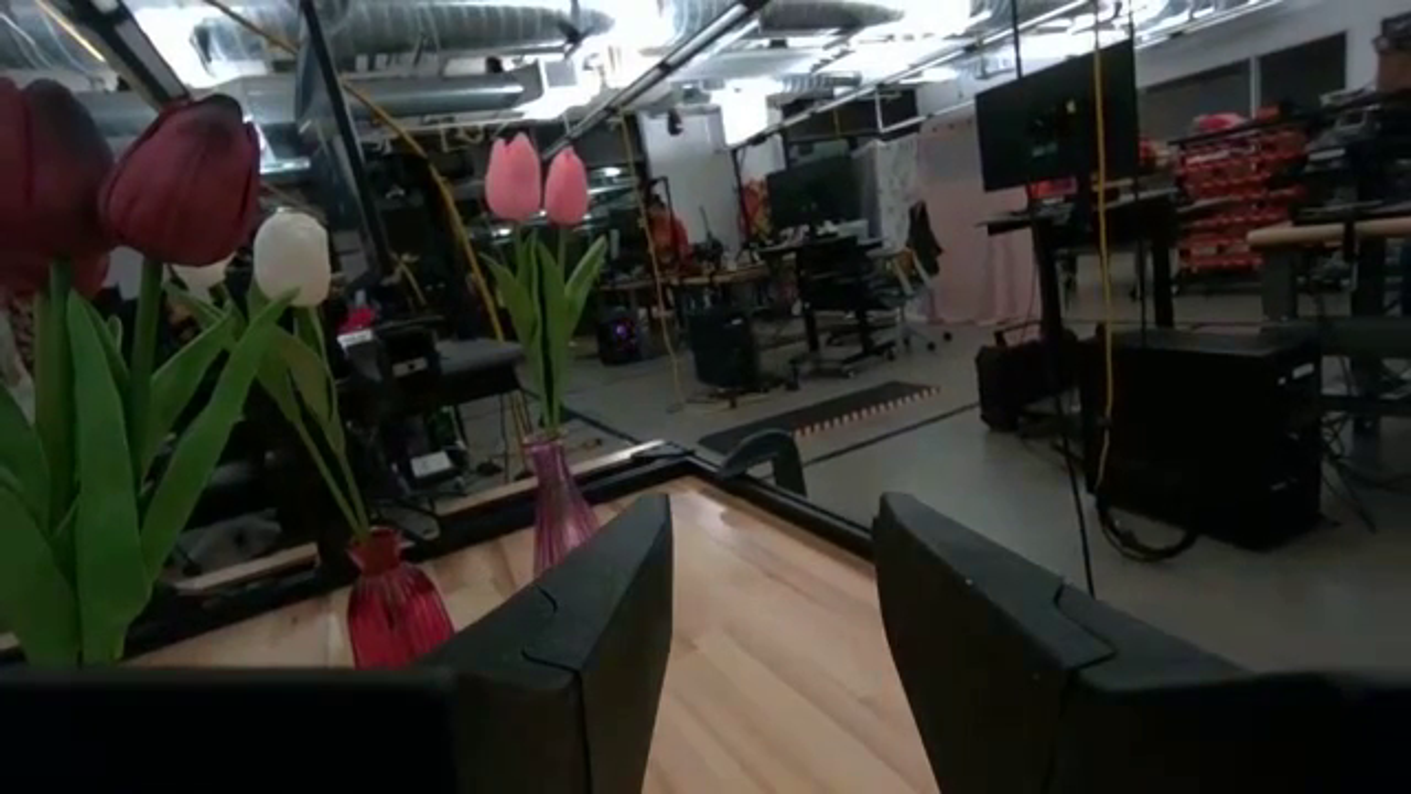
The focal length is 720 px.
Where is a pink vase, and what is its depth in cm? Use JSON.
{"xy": [400, 620], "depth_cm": 45.8}
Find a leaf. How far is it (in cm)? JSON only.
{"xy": [203, 440], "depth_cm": 20.5}
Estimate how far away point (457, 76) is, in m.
4.604
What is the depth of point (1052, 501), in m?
2.401
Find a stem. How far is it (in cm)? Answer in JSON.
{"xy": [148, 298], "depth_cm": 19.1}
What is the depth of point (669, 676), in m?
0.445
